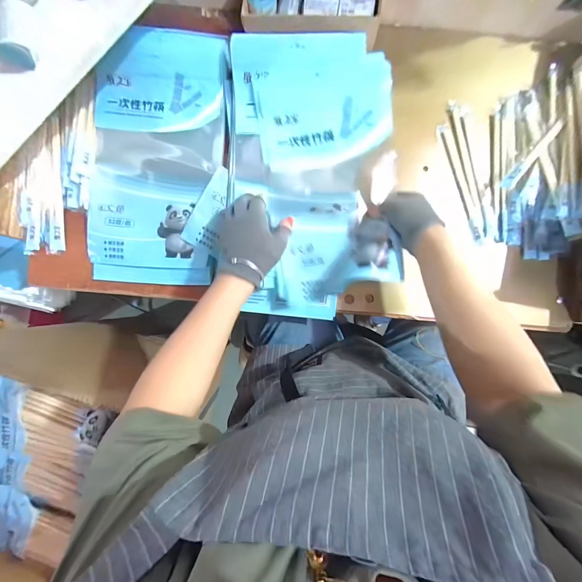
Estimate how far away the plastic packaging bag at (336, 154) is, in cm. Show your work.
Edge pixels: (312, 55), (344, 289)
True size: about 36.0 cm
Size in the image = sqrt((344 - 312)^2 + (289 - 55)^2) = 236 px
Focal length: about 280 px
Distance = focal length * true size / size in the image = 280 * 36.0 / 236 = 42.7 cm
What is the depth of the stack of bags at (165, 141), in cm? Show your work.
Edge pixels: (165, 28), (149, 284)
True size: about 41.5 cm
Size in the image = sqrt((165 - 149)^2 + (284 - 28)^2) = 256 px
Distance = focal length * true size / size in the image = 280 * 41.5 / 256 = 45.4 cm
